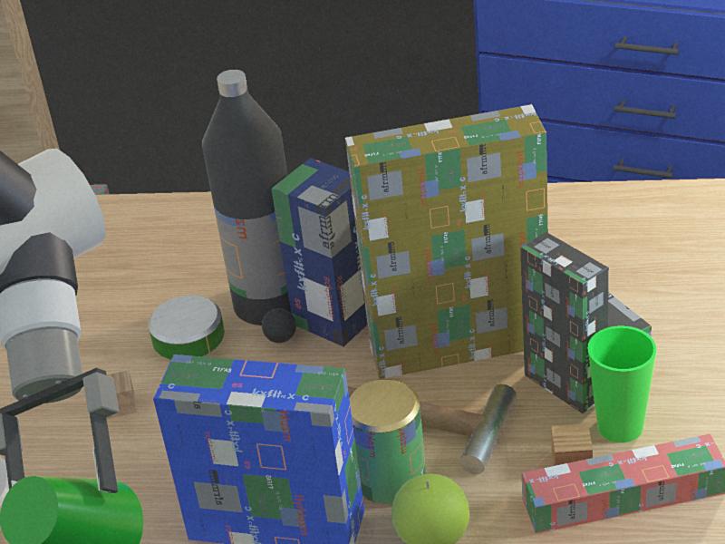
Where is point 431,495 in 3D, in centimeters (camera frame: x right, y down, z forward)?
(6.6, 21.2, 138.1)

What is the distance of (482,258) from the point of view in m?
1.54

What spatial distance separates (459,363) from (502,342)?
0.05 metres

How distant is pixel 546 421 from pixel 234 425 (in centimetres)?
37.5

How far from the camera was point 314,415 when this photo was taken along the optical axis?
1304 millimetres

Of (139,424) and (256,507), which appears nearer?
(256,507)

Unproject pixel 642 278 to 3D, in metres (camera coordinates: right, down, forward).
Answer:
(0.329, 0.008, 1.710)

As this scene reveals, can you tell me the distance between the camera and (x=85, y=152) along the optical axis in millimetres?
3739

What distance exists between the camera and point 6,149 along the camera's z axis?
8.331 ft

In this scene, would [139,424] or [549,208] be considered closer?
[139,424]

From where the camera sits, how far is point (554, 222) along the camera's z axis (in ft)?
5.94

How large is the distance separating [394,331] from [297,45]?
8.523ft

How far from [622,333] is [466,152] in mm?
244

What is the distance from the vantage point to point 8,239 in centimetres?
121.0

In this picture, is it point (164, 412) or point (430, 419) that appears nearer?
point (164, 412)

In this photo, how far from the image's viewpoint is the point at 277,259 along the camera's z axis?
1655 mm

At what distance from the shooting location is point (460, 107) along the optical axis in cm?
374.2
